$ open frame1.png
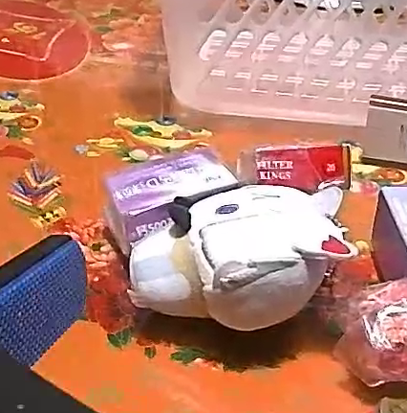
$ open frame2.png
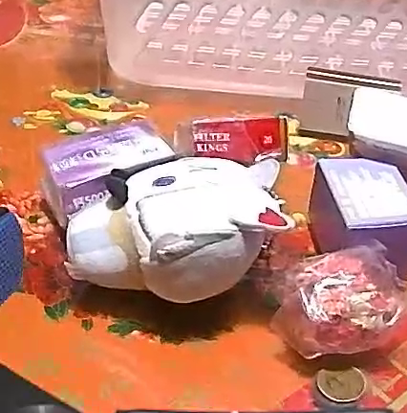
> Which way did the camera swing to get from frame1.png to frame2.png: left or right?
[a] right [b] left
[a]
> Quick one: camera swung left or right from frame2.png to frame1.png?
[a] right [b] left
[b]
